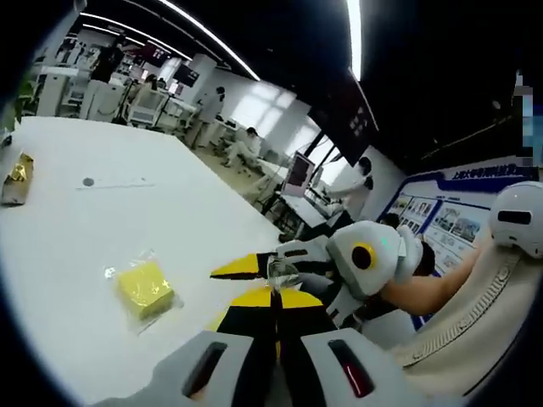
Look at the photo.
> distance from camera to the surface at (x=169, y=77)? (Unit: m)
About 4.255 m
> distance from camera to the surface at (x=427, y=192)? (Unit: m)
About 2.216 m
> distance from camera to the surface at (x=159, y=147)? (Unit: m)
About 0.777 m
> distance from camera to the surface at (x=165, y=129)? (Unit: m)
About 3.476 m
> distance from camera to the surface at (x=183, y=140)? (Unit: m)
About 3.508 m
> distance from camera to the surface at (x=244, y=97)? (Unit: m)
About 5.038 m
